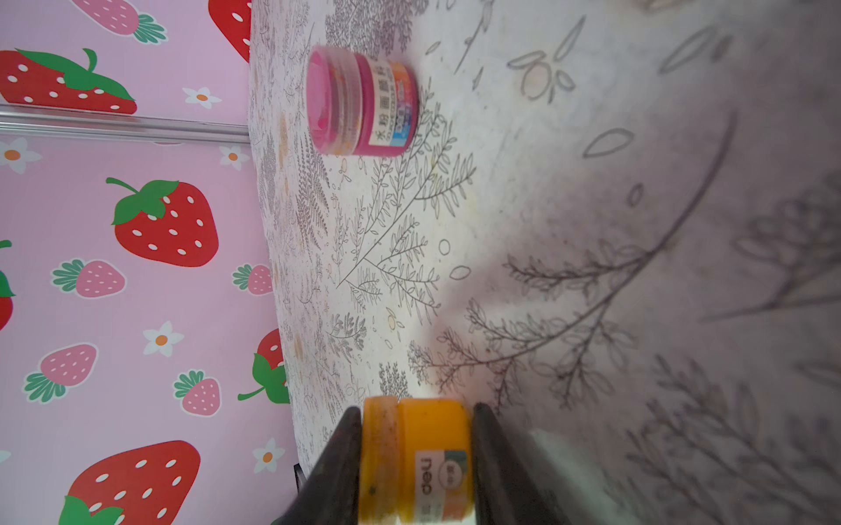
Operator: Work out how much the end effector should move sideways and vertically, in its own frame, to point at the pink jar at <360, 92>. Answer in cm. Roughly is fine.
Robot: left by 2 centimeters; up by 9 centimeters
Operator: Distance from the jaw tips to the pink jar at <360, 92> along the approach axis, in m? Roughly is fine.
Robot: approx. 0.05 meters
